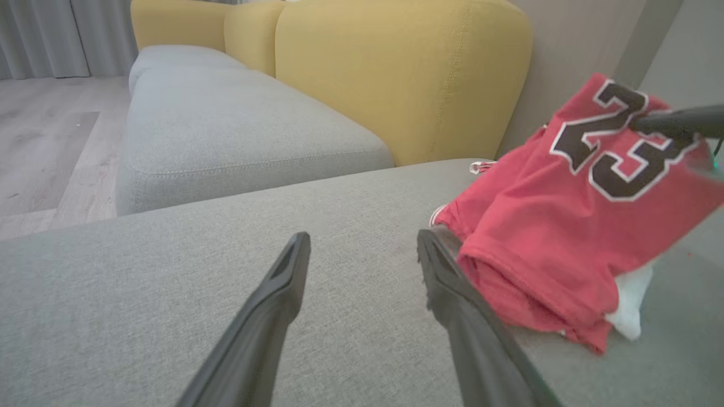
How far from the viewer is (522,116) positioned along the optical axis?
749 millimetres

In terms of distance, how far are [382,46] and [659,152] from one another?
0.678 meters

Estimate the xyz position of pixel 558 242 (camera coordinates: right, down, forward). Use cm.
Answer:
(14.5, 2.0, 20.0)

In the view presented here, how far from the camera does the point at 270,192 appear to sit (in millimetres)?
353

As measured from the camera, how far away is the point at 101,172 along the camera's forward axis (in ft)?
3.432

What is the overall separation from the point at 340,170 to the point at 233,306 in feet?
1.456

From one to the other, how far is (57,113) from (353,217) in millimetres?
2266

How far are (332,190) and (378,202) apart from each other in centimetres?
6.6

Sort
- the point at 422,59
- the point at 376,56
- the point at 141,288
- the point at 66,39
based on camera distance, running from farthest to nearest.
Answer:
the point at 66,39, the point at 376,56, the point at 422,59, the point at 141,288

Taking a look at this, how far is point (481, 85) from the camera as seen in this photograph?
2.012 feet

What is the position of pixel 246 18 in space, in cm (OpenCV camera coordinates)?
(-67.3, -115.1, 157.4)

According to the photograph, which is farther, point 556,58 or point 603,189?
point 556,58

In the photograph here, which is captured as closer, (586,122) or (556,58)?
(586,122)

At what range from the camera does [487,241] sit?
0.194 meters

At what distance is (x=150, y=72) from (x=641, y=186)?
4.797 feet

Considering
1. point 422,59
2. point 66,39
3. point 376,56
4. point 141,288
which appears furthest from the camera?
point 66,39

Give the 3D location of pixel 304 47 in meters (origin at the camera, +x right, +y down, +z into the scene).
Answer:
(-0.227, -0.668, 1.084)

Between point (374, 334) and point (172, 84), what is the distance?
1.009 meters

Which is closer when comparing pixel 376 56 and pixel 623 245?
pixel 623 245

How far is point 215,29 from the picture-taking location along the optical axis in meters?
2.140

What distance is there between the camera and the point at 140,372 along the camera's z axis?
0.144 metres

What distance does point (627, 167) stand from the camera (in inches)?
7.60

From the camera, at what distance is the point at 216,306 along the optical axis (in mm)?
184
